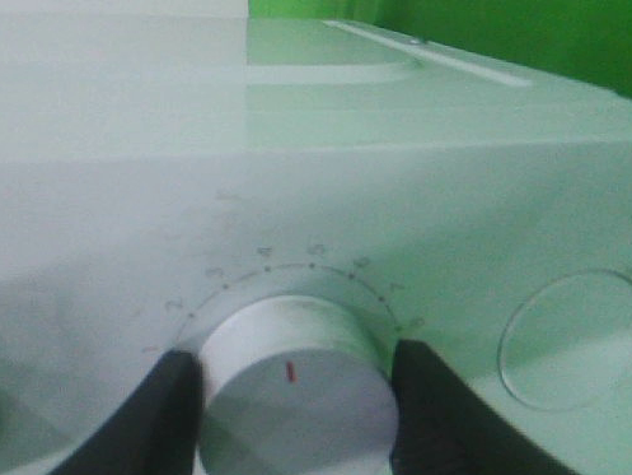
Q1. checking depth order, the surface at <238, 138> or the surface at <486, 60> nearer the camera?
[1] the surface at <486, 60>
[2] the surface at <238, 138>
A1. 2

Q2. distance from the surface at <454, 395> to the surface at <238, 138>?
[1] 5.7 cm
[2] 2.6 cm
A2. 1

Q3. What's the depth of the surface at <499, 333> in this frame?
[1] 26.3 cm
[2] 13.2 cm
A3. 2

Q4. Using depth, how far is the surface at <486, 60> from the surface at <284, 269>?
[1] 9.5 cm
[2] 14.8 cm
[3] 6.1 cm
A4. 2

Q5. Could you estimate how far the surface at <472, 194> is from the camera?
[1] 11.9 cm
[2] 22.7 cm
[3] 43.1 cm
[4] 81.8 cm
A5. 1

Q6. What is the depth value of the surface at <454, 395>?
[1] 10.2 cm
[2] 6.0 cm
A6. 1

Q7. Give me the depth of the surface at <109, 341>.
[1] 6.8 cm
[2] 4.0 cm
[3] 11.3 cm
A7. 3

